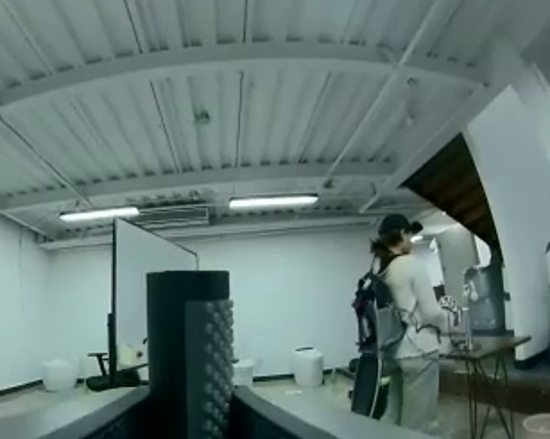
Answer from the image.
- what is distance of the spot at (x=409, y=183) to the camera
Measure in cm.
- 391.6 cm
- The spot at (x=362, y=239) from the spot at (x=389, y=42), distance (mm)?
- 3464 mm
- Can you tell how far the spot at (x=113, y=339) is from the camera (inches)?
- 43.4 in
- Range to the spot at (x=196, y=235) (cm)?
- 442.4 cm
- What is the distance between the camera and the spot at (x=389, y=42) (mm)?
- 1965 mm
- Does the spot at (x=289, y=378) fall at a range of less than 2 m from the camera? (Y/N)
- N
